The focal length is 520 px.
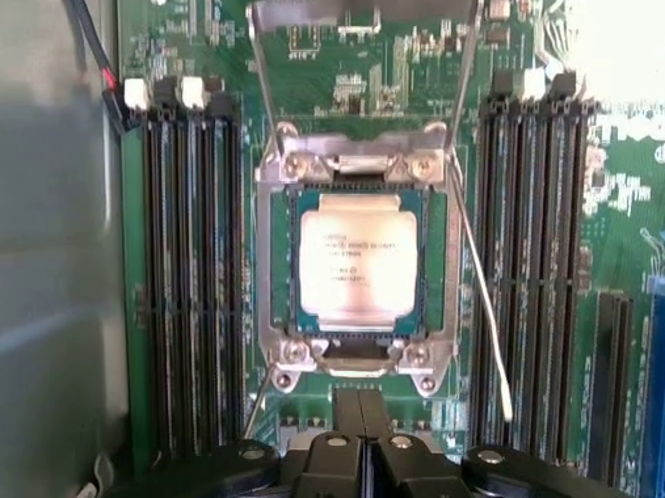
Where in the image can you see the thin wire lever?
(488, 311)

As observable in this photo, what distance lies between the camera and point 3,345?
0.444 feet

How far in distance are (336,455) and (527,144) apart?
13.7 cm

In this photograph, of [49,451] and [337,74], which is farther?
[337,74]

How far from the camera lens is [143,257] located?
0.656 ft

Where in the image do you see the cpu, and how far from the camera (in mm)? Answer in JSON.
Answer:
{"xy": [357, 261], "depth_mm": 191}

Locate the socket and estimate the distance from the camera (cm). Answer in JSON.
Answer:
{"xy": [273, 337], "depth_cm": 20.0}

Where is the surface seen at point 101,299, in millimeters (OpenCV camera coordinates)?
(-87, 19, 191)

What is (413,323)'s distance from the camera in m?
0.19

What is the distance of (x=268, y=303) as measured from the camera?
19.9 centimetres

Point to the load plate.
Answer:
[365, 15]

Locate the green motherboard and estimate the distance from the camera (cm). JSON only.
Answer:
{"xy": [358, 88], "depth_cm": 19.4}

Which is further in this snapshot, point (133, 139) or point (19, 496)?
point (133, 139)

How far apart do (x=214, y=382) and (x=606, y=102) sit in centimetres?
18.3

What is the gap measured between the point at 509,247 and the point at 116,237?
150 mm

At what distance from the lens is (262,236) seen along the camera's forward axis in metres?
0.20

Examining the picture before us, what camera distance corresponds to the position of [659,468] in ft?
0.64

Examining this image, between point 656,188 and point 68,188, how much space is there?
20.9 cm

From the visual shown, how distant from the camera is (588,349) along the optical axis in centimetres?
19.9

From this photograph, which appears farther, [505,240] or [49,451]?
[505,240]

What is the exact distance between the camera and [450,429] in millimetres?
203

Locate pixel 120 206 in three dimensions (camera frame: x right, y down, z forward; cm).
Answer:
(-8.3, -1.7, 19.8)
